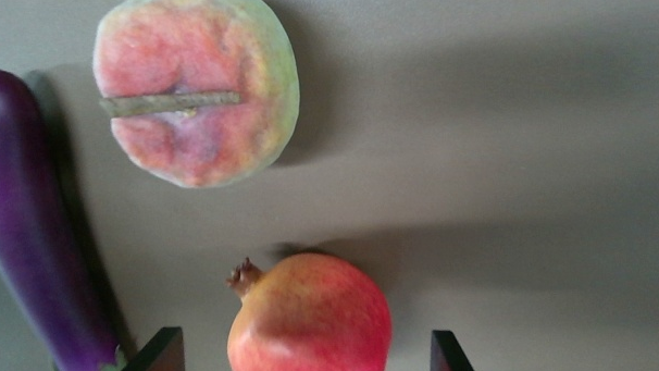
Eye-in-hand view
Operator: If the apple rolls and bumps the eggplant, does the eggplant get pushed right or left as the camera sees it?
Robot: left
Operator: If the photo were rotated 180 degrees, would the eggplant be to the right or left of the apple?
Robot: right
